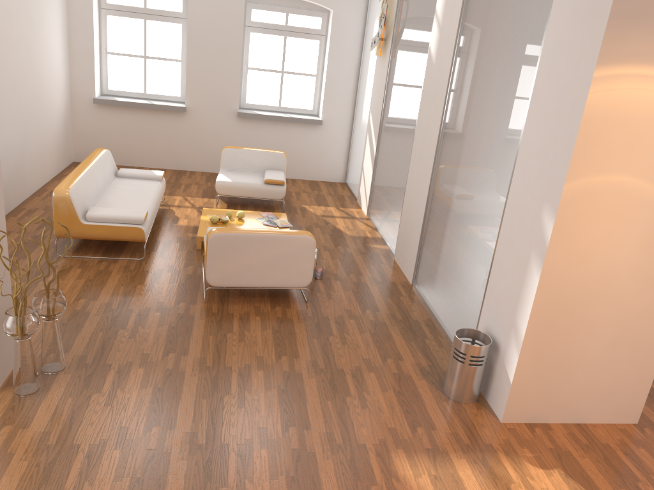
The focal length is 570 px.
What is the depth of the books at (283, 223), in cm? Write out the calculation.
Endpoints: (272, 221), (292, 226)
Real span: about 24.3 cm
Span in the image = sqrt((292 - 272)^2 + (226 - 221)^2) = 21 px
Depth = focal length * real span / span in the image = 570 * 24.3 / 21 = 659.6 cm
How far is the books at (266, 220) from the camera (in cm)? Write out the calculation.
Endpoints: (258, 220), (279, 219)
Real span: about 24.7 cm
Span in the image = sqrt((279 - 258)^2 + (220 - 219)^2) = 21 px
Depth = focal length * real span / span in the image = 570 * 24.7 / 21 = 670.4 cm
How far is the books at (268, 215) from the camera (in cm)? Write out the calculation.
Endpoints: (259, 214), (277, 216)
Real span: about 20.7 cm
Span in the image = sqrt((277 - 259)^2 + (216 - 214)^2) = 18 px
Depth = focal length * real span / span in the image = 570 * 20.7 / 18 = 655.5 cm
